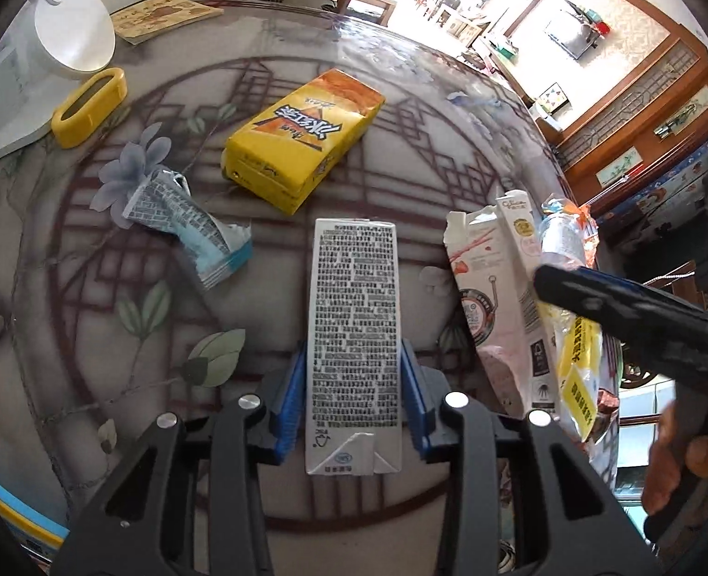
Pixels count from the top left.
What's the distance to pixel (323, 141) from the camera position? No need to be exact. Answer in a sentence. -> The photo places pixel (323, 141) at a depth of 157 millimetres.
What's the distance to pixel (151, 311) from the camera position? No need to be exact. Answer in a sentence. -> The photo places pixel (151, 311) at a depth of 128 millimetres.
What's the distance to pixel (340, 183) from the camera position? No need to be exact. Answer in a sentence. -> The photo places pixel (340, 183) at a depth of 199 millimetres.
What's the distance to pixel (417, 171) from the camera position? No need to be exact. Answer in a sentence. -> The photo places pixel (417, 171) at a depth of 233 millimetres.
